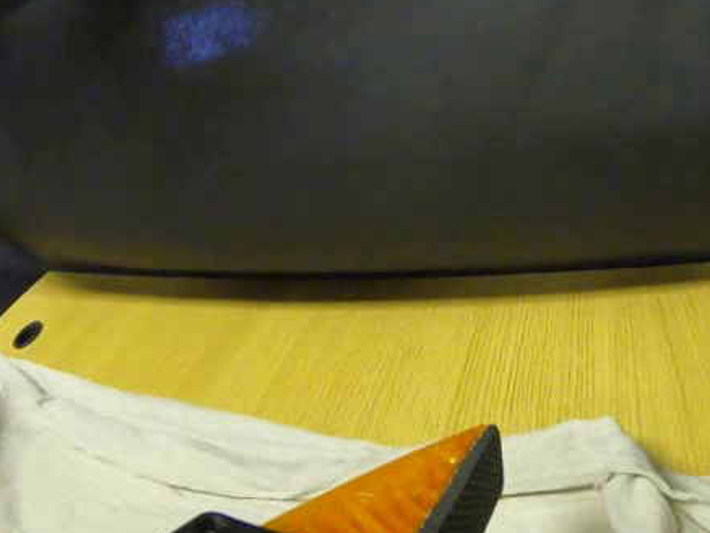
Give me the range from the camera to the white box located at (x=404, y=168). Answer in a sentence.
I'd need a view that shows the white box, and this one doesn't.
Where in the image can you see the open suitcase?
This photo doesn't show any open suitcase.
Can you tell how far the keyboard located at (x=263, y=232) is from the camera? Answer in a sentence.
I'd need a view that shows the keyboard, and this one doesn't.
